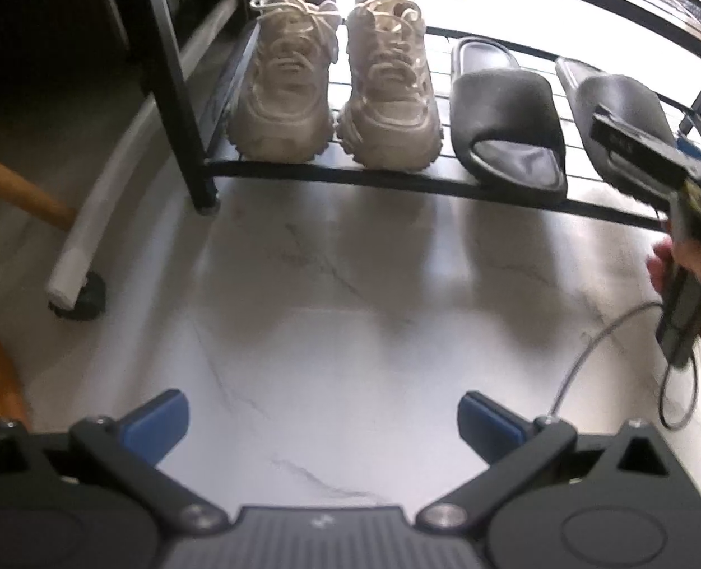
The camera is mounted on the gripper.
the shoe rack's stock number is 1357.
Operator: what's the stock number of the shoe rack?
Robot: the shoe rack's stock number is 1357.
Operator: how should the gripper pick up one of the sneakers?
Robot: pinch it gently by the heel or collar
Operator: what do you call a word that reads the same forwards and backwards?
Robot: a palindrome
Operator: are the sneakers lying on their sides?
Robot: no, they're both sitting upright.
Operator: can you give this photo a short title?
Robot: footwear on a low rack
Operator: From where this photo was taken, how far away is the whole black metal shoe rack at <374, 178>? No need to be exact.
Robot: roughly 327 mm
